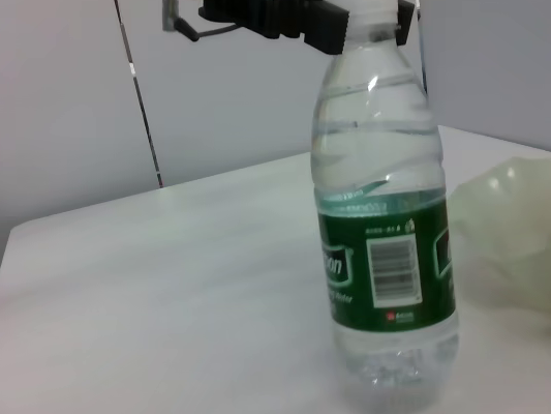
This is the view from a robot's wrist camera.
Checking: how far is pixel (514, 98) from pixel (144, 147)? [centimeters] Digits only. 46.8
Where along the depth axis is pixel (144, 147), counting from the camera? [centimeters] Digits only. 83.7
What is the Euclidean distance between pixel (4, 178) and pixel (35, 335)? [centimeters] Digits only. 36.5
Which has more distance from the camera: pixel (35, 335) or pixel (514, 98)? pixel (514, 98)
